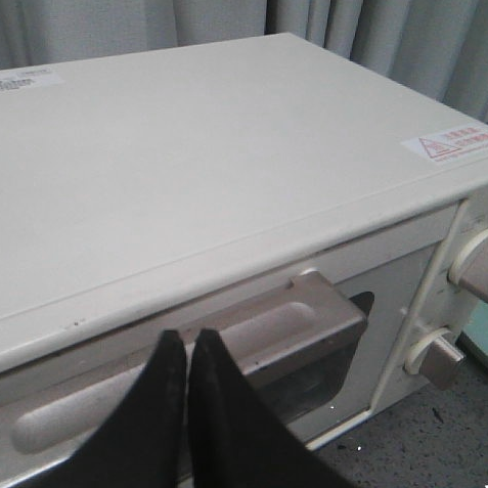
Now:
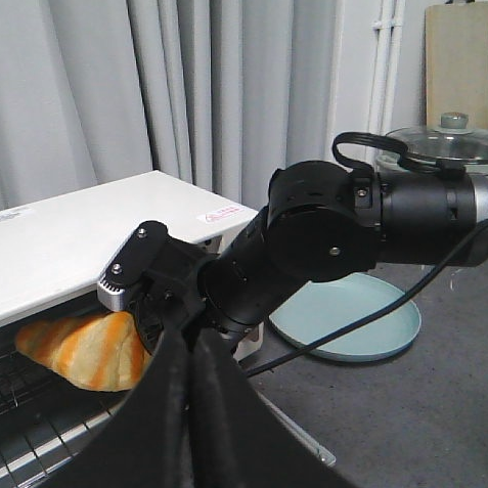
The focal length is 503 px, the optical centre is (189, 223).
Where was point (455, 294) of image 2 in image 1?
out of view
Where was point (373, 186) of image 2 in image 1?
moved
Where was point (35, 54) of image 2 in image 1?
out of view
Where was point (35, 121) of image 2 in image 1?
out of view
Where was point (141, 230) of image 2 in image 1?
moved
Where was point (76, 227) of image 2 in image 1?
[138, 129]
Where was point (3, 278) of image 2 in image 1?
out of view
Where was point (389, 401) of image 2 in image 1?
out of view
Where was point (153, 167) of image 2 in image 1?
[266, 31]
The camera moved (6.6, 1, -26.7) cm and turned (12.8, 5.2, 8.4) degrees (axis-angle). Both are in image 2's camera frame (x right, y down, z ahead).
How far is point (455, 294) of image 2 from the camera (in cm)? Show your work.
Same point in image 1: out of view, so can't triangulate
Depth by eye ≈ 73.2 cm
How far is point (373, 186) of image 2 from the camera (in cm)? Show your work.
Same point in image 1: it moved, so can't triangulate
Depth by eye ≈ 28.5 cm
